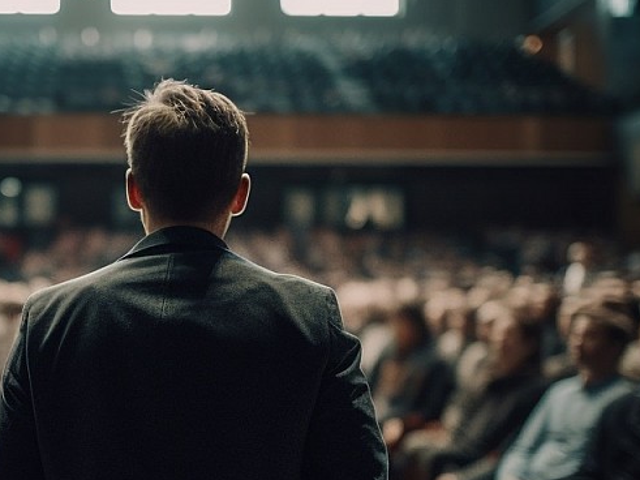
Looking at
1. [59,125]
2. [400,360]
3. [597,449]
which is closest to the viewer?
[597,449]

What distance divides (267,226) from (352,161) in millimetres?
1813

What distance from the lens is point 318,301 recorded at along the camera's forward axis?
1004mm

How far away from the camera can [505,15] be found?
17598mm

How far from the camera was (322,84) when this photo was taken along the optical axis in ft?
45.1

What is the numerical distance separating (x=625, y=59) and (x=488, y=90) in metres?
1.71

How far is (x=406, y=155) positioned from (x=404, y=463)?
28.0 feet

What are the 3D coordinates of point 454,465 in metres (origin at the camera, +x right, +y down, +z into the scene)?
(0.52, 0.89, 3.86)

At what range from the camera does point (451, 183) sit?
1490cm

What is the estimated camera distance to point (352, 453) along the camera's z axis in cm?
98

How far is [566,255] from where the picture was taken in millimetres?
11872

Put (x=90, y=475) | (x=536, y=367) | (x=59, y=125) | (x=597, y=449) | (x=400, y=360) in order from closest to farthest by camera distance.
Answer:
(x=90, y=475)
(x=597, y=449)
(x=536, y=367)
(x=400, y=360)
(x=59, y=125)

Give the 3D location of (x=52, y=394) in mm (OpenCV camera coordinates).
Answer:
(-273, 158, 945)

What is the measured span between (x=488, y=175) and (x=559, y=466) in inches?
467

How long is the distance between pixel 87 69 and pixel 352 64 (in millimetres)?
3857

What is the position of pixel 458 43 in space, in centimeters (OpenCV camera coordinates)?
(207, -302, 1569)

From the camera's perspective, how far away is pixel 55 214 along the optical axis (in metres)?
13.6

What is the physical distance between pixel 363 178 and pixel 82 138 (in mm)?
4348

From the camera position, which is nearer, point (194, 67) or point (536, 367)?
point (536, 367)

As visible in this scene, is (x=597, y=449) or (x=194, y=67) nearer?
(x=597, y=449)

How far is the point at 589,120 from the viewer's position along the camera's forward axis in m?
13.4

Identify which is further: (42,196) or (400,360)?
(42,196)

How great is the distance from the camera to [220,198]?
102 cm
